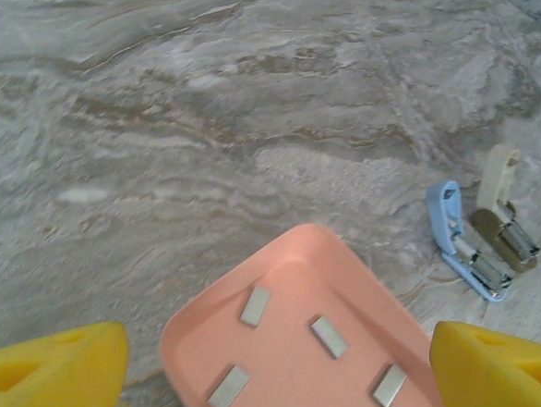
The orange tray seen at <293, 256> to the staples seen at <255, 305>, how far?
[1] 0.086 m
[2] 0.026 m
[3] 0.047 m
3
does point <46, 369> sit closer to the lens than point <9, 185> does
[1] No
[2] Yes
2
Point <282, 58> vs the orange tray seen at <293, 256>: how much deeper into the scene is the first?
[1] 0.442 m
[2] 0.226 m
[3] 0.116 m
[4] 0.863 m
3
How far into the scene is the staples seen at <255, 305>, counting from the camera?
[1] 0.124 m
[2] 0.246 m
2
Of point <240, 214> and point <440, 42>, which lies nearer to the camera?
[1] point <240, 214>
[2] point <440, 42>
1
